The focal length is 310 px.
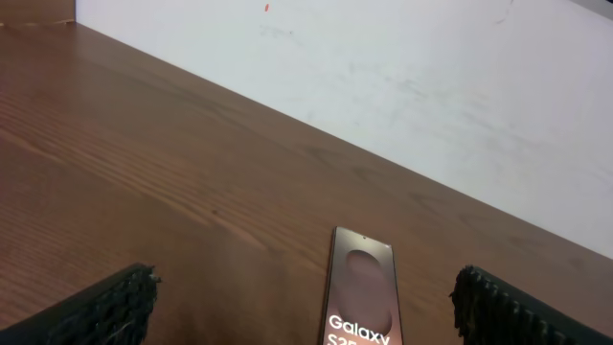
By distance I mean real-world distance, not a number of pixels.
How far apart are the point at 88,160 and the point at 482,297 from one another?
36.8 centimetres

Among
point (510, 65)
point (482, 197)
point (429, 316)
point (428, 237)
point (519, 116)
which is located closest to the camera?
point (429, 316)

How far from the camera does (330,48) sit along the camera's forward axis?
0.54 metres

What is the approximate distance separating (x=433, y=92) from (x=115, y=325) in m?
0.57

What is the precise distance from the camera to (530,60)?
50.1cm

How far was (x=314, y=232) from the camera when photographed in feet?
1.20

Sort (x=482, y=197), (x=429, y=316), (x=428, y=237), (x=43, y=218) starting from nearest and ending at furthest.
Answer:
(x=43, y=218)
(x=429, y=316)
(x=428, y=237)
(x=482, y=197)

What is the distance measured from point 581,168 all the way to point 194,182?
67.5cm

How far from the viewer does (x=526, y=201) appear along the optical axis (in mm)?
622

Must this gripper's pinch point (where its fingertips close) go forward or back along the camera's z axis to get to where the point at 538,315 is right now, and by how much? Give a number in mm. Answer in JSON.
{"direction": "back", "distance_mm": 30}

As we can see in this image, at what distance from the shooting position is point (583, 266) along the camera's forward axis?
565 mm

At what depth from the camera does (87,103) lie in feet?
1.31

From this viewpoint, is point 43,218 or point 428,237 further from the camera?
point 428,237

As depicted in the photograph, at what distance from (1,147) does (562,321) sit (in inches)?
16.50

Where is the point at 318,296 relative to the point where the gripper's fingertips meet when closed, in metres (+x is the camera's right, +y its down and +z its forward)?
(0.010, 0.084, 0.200)

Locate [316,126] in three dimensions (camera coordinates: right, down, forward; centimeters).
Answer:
(1.5, -9.1, 60.8)

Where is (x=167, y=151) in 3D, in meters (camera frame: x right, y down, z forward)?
(-0.175, -0.026, 0.383)

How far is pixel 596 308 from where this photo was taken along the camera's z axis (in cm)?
46.4

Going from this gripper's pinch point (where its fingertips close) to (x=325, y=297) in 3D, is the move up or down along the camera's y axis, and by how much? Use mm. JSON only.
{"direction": "down", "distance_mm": 85}

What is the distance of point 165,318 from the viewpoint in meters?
0.23

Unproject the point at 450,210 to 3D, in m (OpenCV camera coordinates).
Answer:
(0.250, 0.066, 0.546)

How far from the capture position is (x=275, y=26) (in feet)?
1.75

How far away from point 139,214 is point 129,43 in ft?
1.47

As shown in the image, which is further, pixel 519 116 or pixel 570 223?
pixel 570 223

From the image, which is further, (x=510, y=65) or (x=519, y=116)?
(x=519, y=116)

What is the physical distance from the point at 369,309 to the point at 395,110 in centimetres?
37.8

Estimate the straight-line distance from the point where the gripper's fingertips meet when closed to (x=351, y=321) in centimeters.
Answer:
21.5
